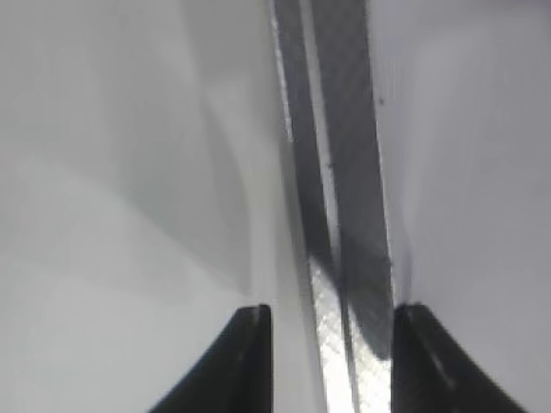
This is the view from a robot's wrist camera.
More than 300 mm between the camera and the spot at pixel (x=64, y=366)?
No

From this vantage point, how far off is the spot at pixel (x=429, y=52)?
131 mm

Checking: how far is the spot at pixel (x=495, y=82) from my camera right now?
135 mm

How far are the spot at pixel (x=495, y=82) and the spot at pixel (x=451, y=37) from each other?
15 mm

